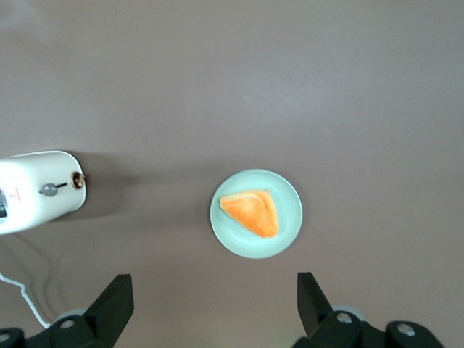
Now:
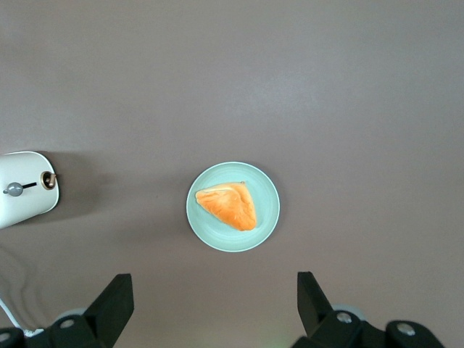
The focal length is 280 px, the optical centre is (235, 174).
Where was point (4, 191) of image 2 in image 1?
[40, 191]
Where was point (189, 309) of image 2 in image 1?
[207, 312]
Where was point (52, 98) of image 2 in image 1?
[83, 99]
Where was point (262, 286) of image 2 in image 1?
[280, 292]
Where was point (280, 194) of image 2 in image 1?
[302, 203]
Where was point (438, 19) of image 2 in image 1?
out of view
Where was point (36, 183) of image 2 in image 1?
[67, 183]
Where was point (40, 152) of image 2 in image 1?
[69, 152]
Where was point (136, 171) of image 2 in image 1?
[162, 174]
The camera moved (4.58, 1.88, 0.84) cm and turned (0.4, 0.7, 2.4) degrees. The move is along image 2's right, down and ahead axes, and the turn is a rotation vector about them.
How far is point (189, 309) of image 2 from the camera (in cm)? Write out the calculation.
In image 1: (207, 312)
Lens distortion: small
With the camera's turn undone = (207, 312) rotated by (-0.4, -0.7, -2.4) degrees = (209, 316)
Shift in x = 209 − 189 = 20 px
Pixels from centre = 209 − 235 = -26 px
Depth = (focal length × move right − pixels from centre × move ahead) / shift = (280 × 4.58 − (-26) × 0.84) / 20 = (1282.4 − (-21.84)) / 20 = 1304.24 / 20 = 65.2 cm
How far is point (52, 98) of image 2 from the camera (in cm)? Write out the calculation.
In image 1: (83, 99)
Lens distortion: small
With the camera's turn undone = (83, 99) rotated by (-0.4, -0.7, -2.4) degrees = (76, 107)
Shift in x = 76 − 52 = 24 px
Pixels from centre = 76 − 235 = -159 px
Depth = (focal length × move right − pixels from centre × move ahead) / shift = (280 × 4.58 − (-159) × 0.84) / 24 = (1282.4 − (-133.56)) / 24 = 1415.96 / 24 = 59.0 cm
